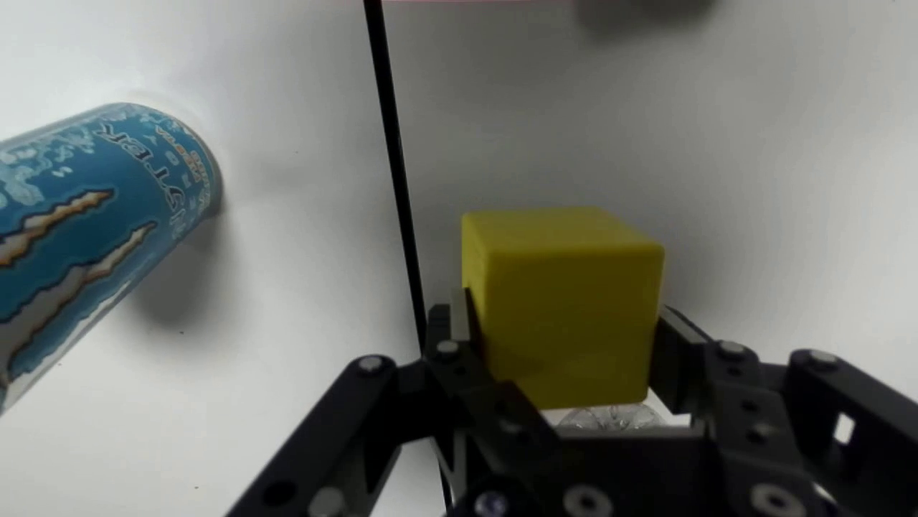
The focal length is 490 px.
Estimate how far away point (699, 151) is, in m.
0.238
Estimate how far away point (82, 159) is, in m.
0.169
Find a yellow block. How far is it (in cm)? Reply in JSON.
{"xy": [574, 334], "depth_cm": 14.2}
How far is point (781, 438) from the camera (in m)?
0.084
